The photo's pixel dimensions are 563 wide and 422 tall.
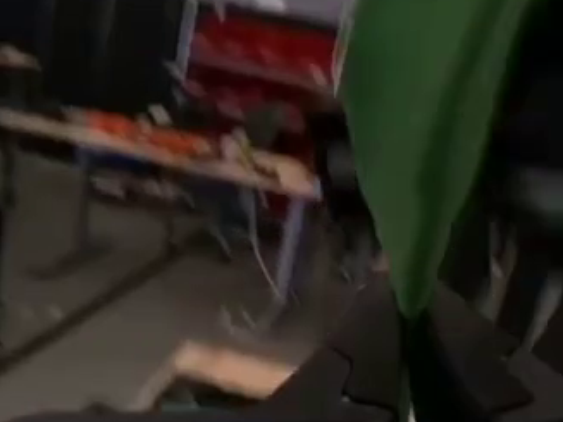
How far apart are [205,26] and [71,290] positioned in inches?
91.79

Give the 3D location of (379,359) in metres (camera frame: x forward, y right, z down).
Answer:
(0.069, 0.012, 0.019)

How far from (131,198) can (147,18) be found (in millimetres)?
1442

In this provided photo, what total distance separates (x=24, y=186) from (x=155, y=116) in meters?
1.717

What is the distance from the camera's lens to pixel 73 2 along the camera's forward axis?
446.6cm

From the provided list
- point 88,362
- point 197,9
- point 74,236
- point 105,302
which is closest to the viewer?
point 88,362

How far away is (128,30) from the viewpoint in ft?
14.683

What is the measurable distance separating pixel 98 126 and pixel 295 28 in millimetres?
1825

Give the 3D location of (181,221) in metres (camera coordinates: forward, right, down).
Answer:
(4.285, -0.722, 0.076)

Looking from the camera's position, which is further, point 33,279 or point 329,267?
point 329,267

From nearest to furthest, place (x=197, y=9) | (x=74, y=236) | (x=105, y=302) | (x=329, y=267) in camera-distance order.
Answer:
(x=105, y=302)
(x=74, y=236)
(x=329, y=267)
(x=197, y=9)

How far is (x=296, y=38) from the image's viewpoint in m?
4.261

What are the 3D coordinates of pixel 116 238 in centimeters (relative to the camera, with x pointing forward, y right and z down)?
(383.1, -106.3, 18.0)

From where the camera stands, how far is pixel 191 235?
402.8cm

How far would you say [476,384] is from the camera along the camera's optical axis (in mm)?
63

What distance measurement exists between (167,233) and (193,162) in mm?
1248

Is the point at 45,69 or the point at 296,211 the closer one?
the point at 296,211

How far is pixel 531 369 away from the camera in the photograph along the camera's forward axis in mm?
64

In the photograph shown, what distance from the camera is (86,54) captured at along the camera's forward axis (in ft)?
14.781

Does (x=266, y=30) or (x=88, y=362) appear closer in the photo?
(x=88, y=362)

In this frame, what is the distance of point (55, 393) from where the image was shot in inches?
84.23

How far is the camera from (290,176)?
9.792 ft

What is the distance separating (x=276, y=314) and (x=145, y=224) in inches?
61.61
